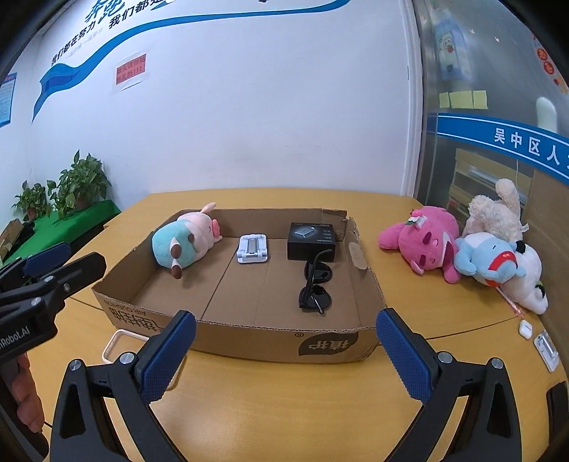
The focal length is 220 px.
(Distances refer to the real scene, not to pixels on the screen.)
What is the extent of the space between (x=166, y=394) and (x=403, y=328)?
29.3cm

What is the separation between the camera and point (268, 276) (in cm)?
42.1

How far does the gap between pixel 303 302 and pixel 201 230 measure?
0.26 m

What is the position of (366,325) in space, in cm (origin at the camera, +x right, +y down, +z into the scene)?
(12.0, 11.8, 29.5)

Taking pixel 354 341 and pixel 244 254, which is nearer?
pixel 354 341

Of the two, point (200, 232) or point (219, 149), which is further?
point (219, 149)

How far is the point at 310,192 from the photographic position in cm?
91.0

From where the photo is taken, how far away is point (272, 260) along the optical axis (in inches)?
18.29

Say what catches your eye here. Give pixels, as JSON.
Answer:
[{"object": "white earbud case", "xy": [525, 328]}, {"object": "small white stand", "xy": [546, 347]}]

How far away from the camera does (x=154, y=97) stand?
0.73 metres

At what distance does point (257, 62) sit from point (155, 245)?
83.4 cm

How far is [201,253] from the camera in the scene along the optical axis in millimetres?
446

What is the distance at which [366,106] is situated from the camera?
2.432ft

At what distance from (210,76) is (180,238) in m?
0.80

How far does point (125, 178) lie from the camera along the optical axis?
0.96 meters

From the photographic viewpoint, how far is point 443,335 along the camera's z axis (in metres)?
0.28

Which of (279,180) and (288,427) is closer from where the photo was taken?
(288,427)

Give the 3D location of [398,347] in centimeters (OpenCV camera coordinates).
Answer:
(5.0, 4.4, 7.9)
